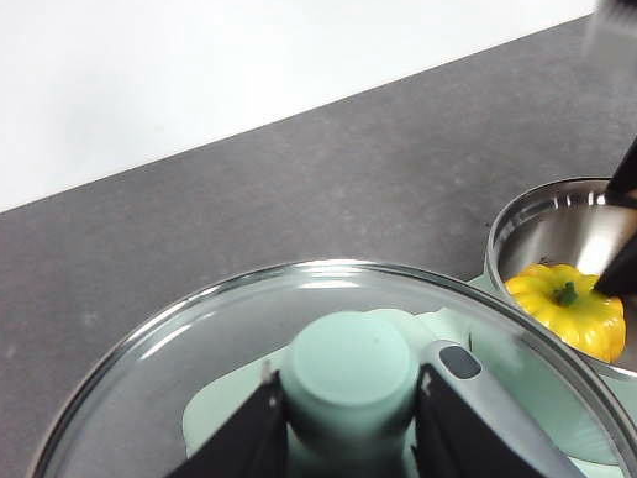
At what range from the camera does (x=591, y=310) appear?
324mm

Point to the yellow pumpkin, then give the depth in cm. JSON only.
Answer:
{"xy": [564, 309], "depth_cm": 32.3}

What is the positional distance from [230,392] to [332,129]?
539 mm

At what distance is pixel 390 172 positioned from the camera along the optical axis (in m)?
0.607

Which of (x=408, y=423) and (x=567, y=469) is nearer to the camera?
(x=408, y=423)

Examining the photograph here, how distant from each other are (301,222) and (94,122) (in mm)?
244

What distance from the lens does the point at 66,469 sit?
147mm

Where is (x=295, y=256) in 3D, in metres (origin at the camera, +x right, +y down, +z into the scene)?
(-0.021, 0.016, 0.529)

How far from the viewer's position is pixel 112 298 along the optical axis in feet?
1.682

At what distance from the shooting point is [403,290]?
0.628 ft

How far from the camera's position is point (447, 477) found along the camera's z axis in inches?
3.16

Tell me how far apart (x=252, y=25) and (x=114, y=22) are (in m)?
0.141

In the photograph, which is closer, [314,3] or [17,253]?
[17,253]

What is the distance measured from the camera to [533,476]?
3.00 inches

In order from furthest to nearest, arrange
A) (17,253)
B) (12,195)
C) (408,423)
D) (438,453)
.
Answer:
(12,195) → (17,253) → (408,423) → (438,453)

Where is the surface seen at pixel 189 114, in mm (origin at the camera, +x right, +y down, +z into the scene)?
(-145, -141, 647)

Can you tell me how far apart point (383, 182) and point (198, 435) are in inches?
18.10

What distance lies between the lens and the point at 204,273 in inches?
20.71
